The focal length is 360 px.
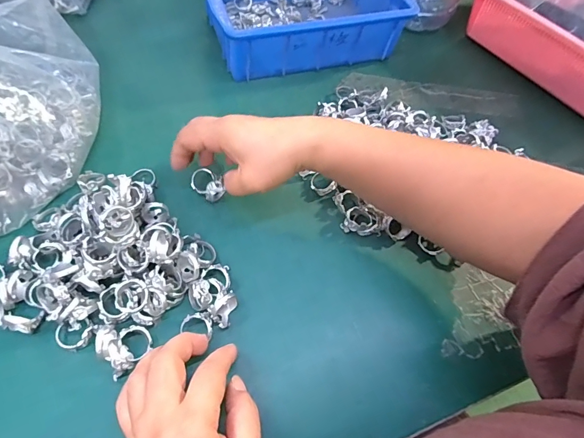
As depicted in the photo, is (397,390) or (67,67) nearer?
(397,390)

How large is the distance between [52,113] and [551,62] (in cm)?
57.2

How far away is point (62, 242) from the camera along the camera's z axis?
0.288m

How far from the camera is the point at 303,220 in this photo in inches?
14.16

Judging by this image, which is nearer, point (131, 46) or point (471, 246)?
point (471, 246)

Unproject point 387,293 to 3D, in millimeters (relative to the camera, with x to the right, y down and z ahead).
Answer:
(85, 66, 338)

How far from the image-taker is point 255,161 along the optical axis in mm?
282

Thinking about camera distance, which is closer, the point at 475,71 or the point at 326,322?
the point at 326,322

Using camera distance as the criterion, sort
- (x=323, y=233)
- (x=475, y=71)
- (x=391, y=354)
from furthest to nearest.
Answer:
(x=475, y=71)
(x=323, y=233)
(x=391, y=354)

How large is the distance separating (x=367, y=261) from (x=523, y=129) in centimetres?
27.7

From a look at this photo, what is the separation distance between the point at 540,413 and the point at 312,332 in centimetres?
15.0

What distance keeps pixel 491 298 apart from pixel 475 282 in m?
0.019

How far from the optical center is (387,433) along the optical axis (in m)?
0.280

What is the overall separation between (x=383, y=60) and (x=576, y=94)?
0.231m

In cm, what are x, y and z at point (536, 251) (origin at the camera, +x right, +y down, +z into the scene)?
(16.1, 2.1, 25.7)

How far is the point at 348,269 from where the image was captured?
343 millimetres

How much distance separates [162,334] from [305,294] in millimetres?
124

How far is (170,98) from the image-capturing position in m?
0.422

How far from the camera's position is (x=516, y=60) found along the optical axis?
497 millimetres

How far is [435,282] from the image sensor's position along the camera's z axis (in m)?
0.348

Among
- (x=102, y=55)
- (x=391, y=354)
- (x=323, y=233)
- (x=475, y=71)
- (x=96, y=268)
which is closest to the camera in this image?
(x=96, y=268)

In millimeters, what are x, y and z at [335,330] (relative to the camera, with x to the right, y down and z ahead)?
(35, 93, 312)

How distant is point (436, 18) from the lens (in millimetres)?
523
